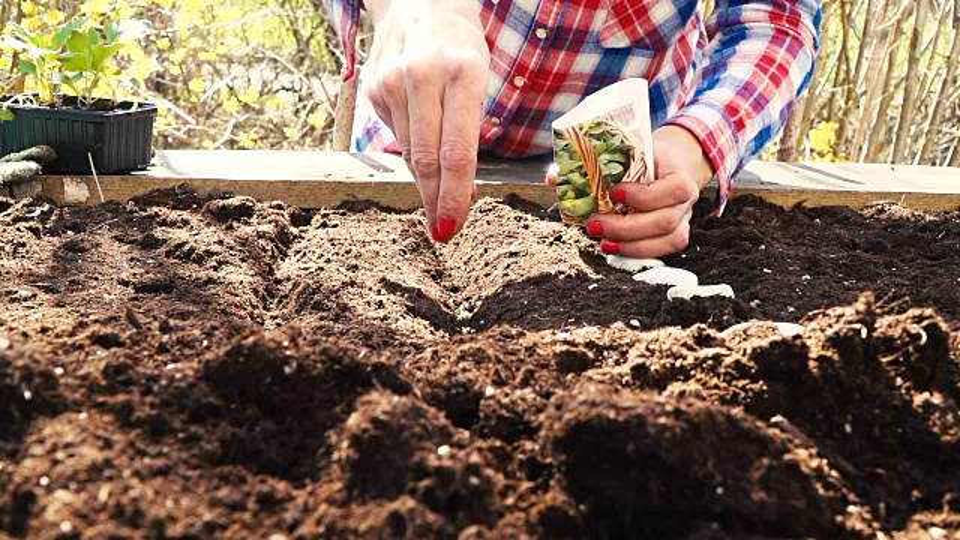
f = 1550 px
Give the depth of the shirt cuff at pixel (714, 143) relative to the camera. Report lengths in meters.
1.205 meters

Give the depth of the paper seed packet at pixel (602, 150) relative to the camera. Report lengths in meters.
1.066 meters

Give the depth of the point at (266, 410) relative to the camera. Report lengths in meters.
0.761 meters

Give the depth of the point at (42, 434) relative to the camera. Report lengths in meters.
0.720 meters

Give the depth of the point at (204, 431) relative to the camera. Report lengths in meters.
0.739 meters

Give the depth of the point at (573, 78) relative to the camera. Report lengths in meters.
1.396 meters

